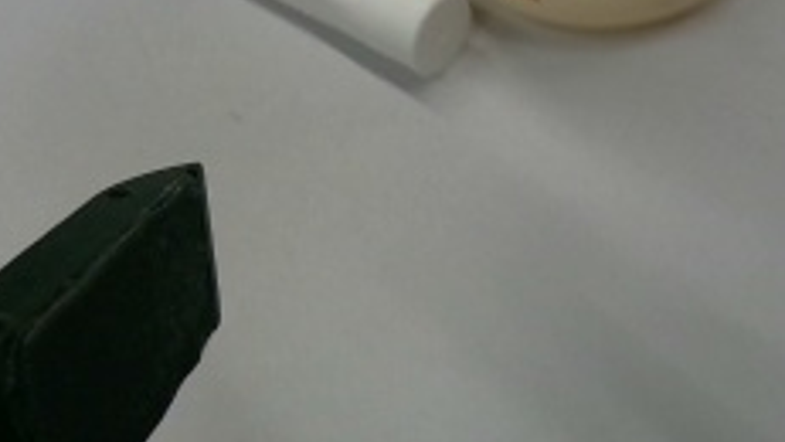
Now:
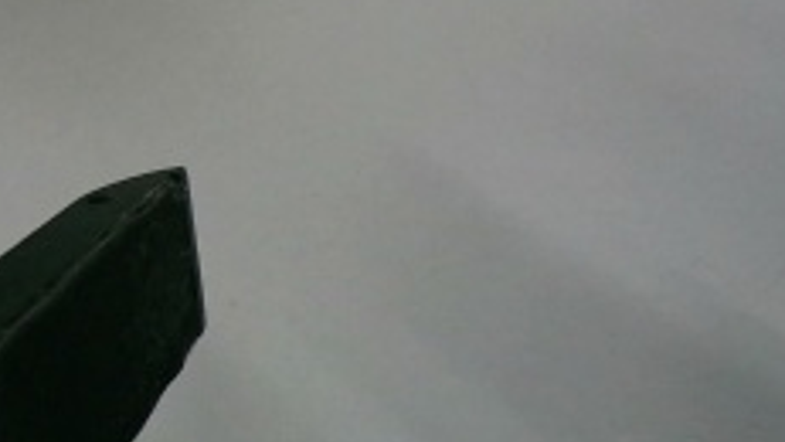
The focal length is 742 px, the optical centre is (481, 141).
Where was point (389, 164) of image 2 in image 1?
[446, 427]
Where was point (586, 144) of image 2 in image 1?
[647, 425]
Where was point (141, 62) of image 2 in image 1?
hidden
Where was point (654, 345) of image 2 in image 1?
out of view
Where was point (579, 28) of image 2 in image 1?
[642, 283]
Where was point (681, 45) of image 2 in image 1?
[745, 315]
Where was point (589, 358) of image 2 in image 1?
out of view
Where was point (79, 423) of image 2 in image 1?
on the gripper
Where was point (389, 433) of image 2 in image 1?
out of view
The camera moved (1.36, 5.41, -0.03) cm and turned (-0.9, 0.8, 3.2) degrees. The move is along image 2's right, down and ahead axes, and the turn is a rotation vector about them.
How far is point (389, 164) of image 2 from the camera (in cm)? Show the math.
Same point in image 1: (446, 427)
Lens distortion: small
Without the rotation = (446, 427) rotated by (0.9, -0.8, -3.2) degrees = (451, 416)
Disparity in y = 416 - 164 = 252 px
Pixels from centre = 416 - 141 = 275 px
Depth = (focal length * move down - pixels from centre * move ahead) / disparity = (742 * 5.41 - 275 * (-0.03)) / 252 = (4014.22 - (-8.25)) / 252 = 4022.47 / 252 = 16.0 cm
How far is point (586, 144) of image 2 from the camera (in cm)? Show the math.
Same point in image 1: (647, 425)
Lens distortion: small
Without the rotation = (647, 425) rotated by (0.9, -0.8, -3.2) degrees = (650, 402)
Disparity in y = 402 - 144 = 258 px
Pixels from centre = 402 - 141 = 261 px
Depth = (focal length * move down - pixels from centre * move ahead) / disparity = (742 * 5.41 - 261 * (-0.03)) / 258 = (4014.22 - (-7.83)) / 258 = 4022.05 / 258 = 15.6 cm
